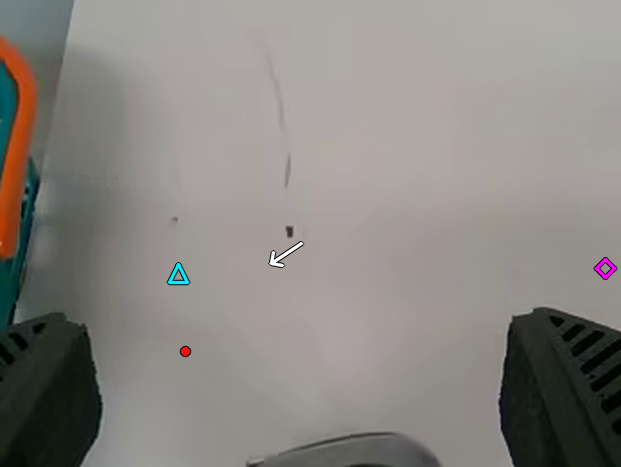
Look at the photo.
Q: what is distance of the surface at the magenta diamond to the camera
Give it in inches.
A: About 13.9 inches from the camera.
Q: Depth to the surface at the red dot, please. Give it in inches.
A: About 13.1 inches.
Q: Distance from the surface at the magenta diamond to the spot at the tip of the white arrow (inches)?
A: Estimated: 6.8 inches.
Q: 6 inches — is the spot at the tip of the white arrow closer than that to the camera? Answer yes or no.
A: no
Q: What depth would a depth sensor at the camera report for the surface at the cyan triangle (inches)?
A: That's 13.8 inches.
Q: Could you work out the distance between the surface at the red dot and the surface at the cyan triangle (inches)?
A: Best guess: 1.6 inches.
